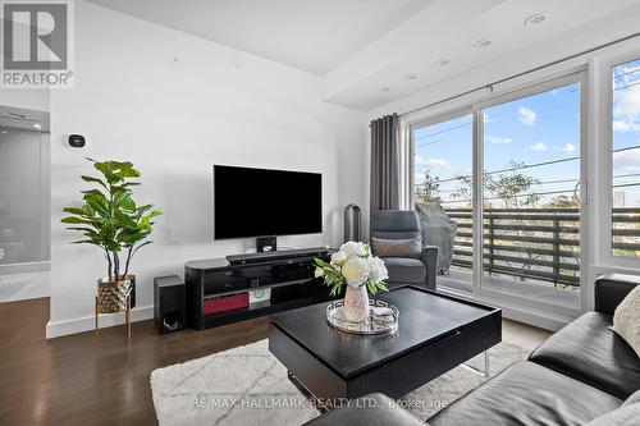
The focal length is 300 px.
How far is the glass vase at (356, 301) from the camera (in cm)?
159.0
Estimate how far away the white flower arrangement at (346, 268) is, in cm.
157.2
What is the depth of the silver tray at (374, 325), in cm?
156.0
